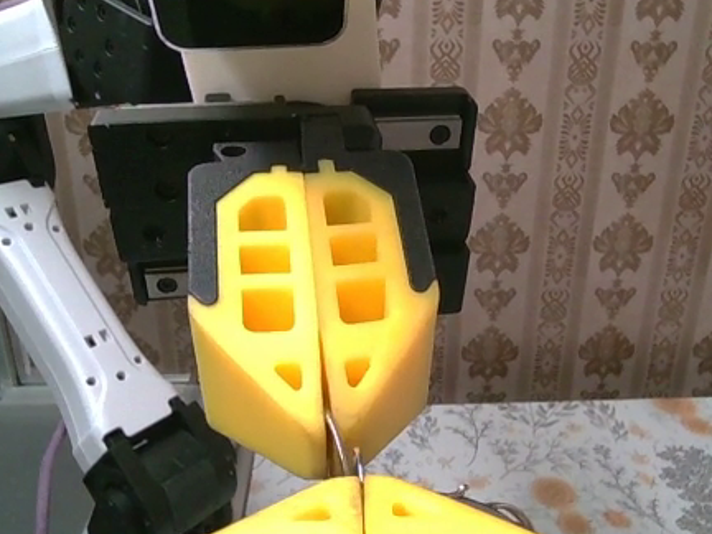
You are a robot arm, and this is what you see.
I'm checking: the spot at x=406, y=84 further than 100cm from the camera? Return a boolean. False
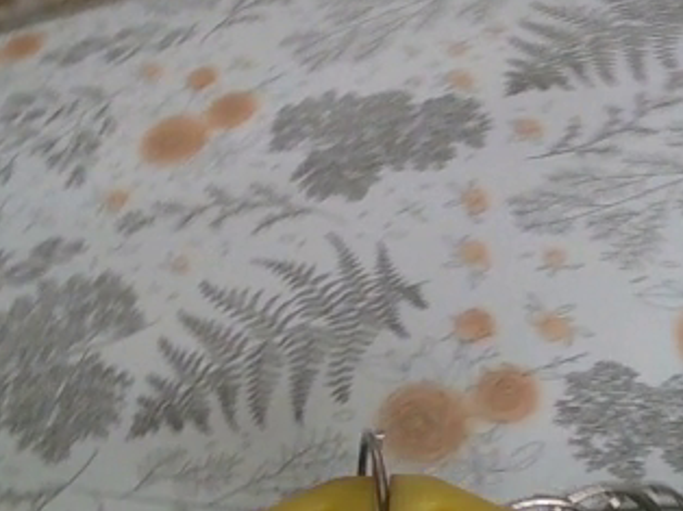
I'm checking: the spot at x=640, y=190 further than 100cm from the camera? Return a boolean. False
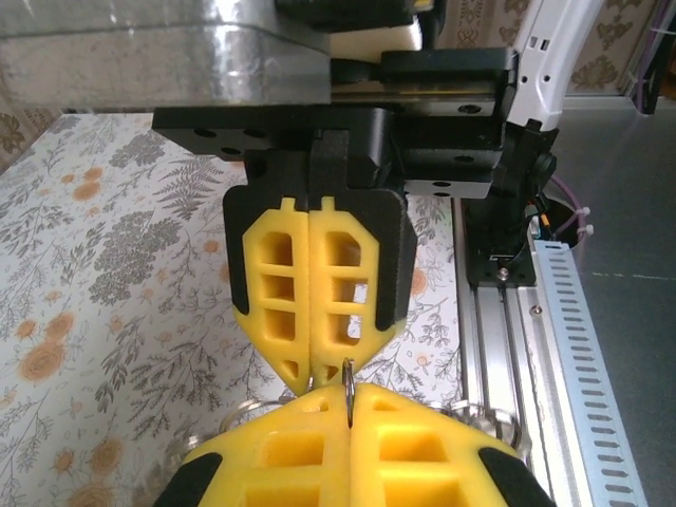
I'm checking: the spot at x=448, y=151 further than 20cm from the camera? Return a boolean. False
